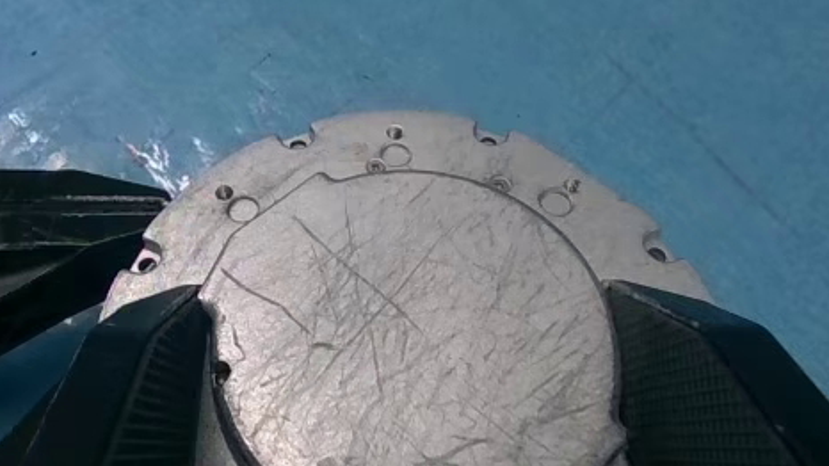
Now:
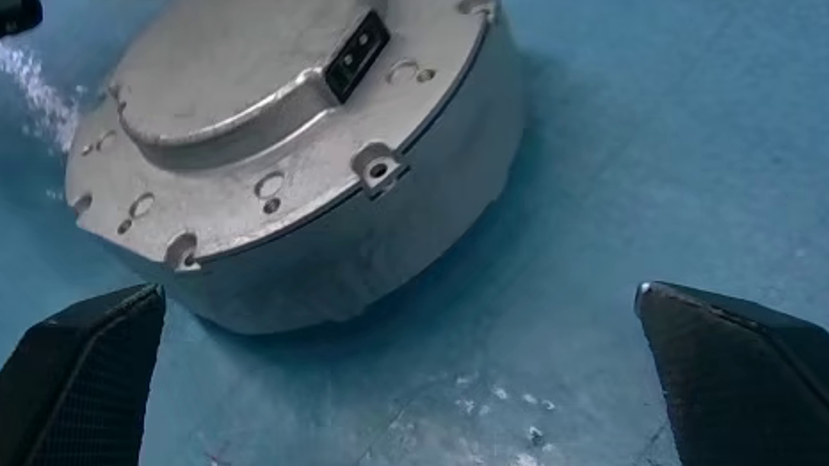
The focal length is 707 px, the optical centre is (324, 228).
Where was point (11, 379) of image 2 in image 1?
on the gripper
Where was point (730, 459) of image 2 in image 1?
on the gripper
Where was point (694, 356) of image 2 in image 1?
on the gripper
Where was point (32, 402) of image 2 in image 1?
on the gripper
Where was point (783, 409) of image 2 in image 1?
on the gripper
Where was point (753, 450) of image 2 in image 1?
on the gripper
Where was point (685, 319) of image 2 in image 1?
on the gripper
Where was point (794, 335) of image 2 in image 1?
on the gripper
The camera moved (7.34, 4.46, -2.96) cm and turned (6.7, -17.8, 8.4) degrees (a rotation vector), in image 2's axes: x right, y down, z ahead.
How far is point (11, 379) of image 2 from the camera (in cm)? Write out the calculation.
Match in image 1: it moves with the camera, so can't triangulate
Depth ~ 7.2 cm
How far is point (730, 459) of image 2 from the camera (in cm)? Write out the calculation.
Match in image 1: it moves with the camera, so can't triangulate
Depth ~ 8.0 cm
